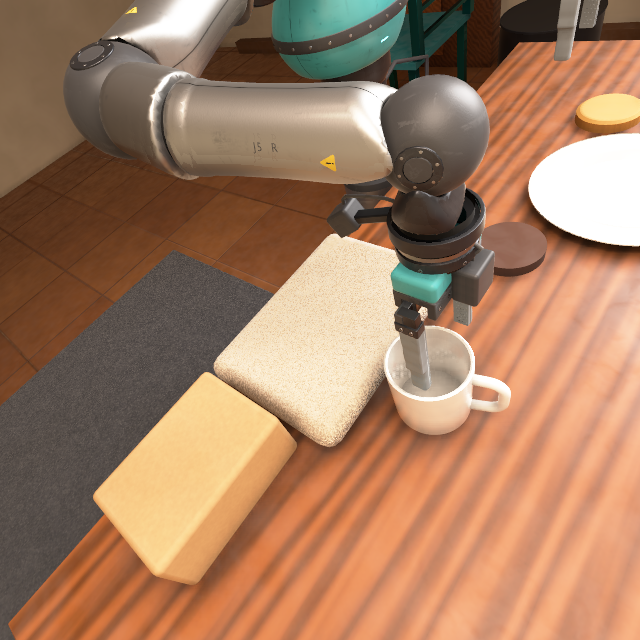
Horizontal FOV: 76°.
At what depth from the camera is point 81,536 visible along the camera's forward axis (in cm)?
130.5

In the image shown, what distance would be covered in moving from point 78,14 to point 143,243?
2.414 metres

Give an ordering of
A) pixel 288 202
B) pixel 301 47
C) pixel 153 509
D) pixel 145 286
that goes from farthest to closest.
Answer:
1. pixel 288 202
2. pixel 145 286
3. pixel 301 47
4. pixel 153 509

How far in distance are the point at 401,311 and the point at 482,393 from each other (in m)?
0.212

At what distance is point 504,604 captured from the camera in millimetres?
356

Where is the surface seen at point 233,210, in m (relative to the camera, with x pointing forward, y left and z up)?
(2.280, 0.480, 0.608)

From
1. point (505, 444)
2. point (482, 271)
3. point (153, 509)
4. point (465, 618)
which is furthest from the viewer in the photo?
point (505, 444)

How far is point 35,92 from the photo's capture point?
3.240 m

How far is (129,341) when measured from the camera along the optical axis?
71.37 inches

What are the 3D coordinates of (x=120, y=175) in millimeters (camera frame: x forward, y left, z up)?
(2964, 1440, 1043)

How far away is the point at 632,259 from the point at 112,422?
1639 mm

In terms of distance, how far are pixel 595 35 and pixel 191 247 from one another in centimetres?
202.8

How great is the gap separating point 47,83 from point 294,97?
13.470 feet

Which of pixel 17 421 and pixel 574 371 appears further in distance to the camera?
pixel 17 421

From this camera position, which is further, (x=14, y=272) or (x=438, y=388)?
(x=14, y=272)

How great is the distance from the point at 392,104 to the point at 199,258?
1.971 metres

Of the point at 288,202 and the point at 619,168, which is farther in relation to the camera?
the point at 288,202

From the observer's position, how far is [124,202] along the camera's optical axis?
105.78 inches

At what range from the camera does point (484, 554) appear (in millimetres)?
381

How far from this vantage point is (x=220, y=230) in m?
2.192

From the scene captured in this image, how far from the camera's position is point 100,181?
299.2cm

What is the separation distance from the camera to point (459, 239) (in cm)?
27.7

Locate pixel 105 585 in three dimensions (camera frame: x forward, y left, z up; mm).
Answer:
(455, 238, -294)
